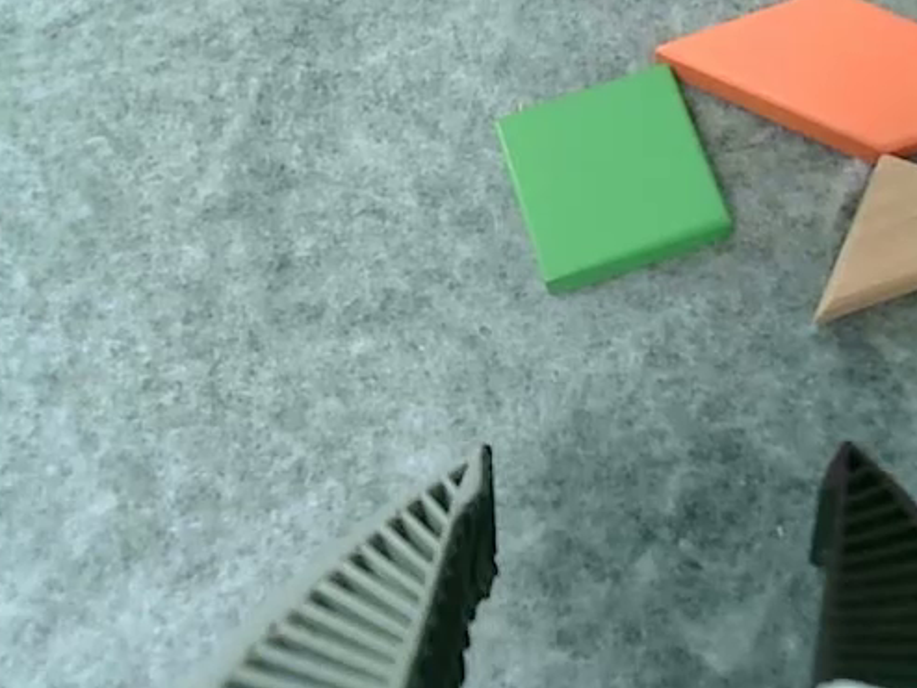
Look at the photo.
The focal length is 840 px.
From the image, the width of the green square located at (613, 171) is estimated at 3 cm.
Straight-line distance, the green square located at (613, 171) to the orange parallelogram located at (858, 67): 5 cm.
